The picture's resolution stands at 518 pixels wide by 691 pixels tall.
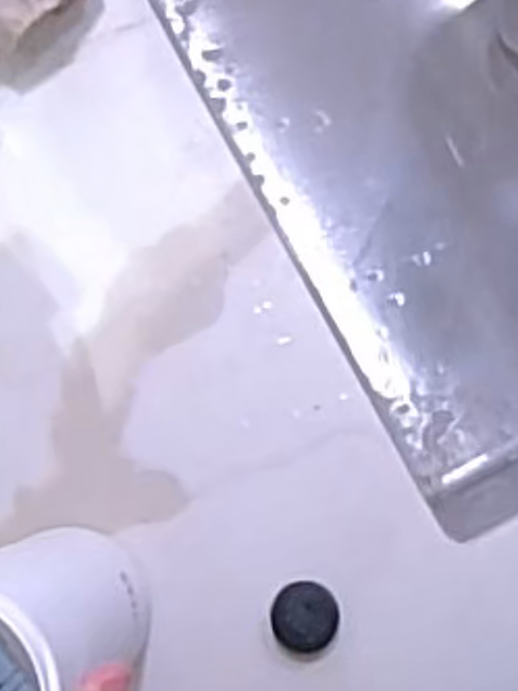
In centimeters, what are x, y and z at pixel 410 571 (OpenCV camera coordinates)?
(6.7, 9.9, 51.3)

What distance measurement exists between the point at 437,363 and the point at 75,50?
32.3 cm

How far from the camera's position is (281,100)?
2.507 ft

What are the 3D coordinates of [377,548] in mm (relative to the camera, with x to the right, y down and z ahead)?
(52, 89, 514)

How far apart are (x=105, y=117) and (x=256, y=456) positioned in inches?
6.72

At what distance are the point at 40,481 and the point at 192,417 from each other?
0.244ft

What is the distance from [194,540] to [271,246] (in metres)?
0.136

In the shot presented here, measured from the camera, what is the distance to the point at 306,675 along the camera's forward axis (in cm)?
51.2

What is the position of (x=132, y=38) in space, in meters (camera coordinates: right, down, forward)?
(-0.059, -0.143, 0.534)

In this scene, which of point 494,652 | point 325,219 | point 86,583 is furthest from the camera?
point 325,219

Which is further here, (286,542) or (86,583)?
(286,542)

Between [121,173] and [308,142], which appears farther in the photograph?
[308,142]

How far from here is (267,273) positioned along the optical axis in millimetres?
522

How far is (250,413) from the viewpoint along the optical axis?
517 mm

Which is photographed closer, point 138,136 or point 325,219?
point 138,136

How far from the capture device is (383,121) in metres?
0.739

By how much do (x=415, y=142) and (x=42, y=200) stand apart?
29.3 cm

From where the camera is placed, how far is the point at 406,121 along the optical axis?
0.735 m

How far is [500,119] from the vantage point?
0.729m

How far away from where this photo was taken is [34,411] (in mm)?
524

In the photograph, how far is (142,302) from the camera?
525mm

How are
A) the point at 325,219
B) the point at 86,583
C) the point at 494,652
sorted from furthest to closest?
the point at 325,219, the point at 494,652, the point at 86,583

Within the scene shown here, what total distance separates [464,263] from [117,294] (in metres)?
0.290
